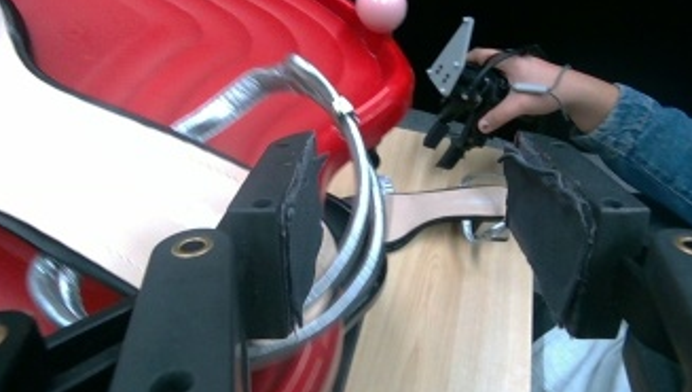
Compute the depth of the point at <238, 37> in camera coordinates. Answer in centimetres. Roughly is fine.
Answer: The camera is separated from the point at <238, 37> by 24 centimeters.
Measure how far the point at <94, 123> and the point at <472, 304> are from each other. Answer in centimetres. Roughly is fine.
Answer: The estimated distance from the point at <472, 304> to the point at <94, 123> is 46 centimeters.
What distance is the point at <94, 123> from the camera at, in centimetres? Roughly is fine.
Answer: The estimated depth of the point at <94, 123> from the camera is 14 centimeters.
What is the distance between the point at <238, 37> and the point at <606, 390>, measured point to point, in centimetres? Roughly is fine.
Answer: The vector from the point at <238, 37> to the point at <606, 390> has a length of 51 centimeters.
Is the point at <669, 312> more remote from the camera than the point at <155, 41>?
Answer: nope
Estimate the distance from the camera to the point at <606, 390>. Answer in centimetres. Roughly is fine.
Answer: Along the camera's viewing axis, the point at <606, 390> is 49 centimeters out.
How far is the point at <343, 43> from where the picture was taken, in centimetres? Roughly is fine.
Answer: Measured from the camera, the point at <343, 43> is 29 centimeters away.
